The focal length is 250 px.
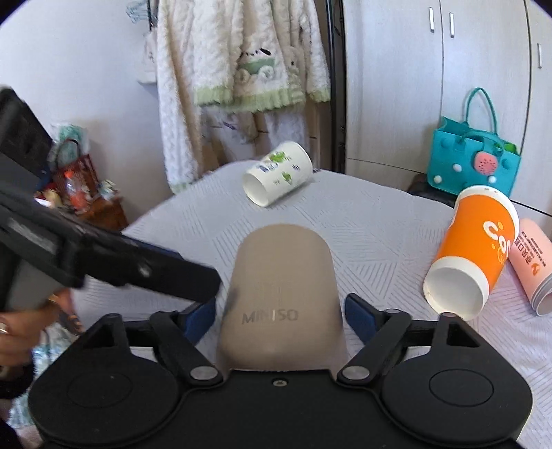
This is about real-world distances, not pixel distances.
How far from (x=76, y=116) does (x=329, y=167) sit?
4.252 feet

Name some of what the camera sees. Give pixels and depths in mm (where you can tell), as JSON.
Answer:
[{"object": "tan cup", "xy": [281, 297], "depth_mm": 108}, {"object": "pink cup", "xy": [533, 264]}, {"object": "orange cup", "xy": [474, 250], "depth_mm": 161}, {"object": "table", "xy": [373, 228], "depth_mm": 291}]

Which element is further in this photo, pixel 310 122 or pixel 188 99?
pixel 310 122

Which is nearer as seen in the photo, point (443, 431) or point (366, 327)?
point (443, 431)

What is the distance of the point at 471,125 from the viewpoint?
2.041 feet

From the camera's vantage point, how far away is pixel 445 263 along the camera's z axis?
0.553 feet

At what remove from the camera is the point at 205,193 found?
15.17 inches

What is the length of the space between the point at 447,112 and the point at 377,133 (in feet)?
0.935

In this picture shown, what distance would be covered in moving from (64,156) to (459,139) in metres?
1.464

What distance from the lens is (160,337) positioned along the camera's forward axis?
0.234ft

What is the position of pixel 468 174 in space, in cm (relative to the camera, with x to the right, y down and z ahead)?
(56.4, -19.7, 58.8)

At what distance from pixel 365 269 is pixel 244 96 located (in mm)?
632

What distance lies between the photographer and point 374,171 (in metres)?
0.934

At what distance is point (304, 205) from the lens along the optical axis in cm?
33.7

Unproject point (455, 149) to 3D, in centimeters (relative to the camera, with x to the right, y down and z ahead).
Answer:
(50.9, -26.3, 57.3)

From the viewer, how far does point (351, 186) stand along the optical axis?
0.377 m

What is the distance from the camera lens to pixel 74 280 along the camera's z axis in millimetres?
71

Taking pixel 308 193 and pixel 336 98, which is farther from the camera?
pixel 336 98
